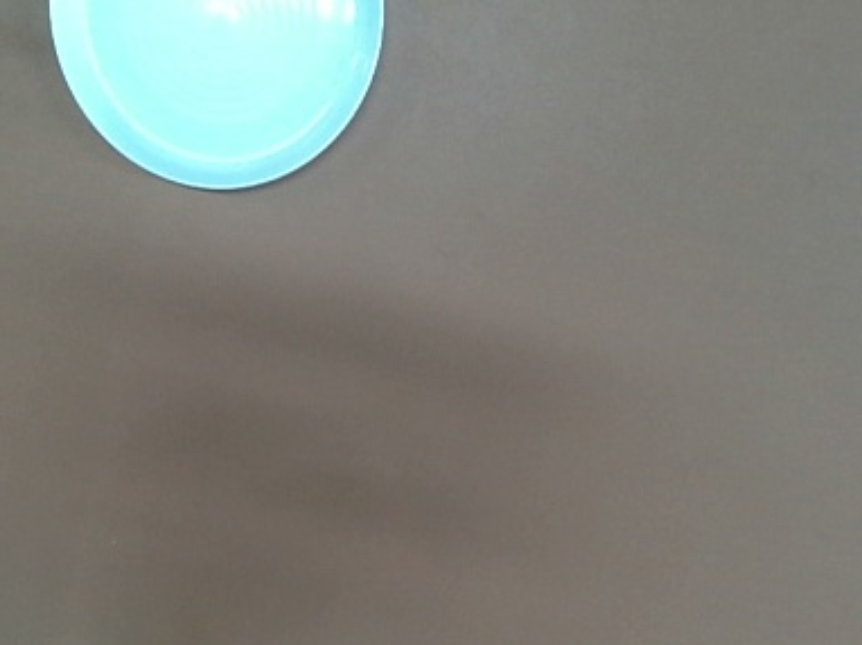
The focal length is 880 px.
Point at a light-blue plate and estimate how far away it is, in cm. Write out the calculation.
Position in the image: (217, 16)
Opposite edges: (55, 40), (380, 40)
Size in the image = 380 - 55 = 325 px
True size ≈ 18.5 cm
Depth = focal length · true size / size in the image = 880 · 18.5 / 325 = 50.1 cm
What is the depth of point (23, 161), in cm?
53.1
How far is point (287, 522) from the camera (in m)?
0.609
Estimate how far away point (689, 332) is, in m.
0.554
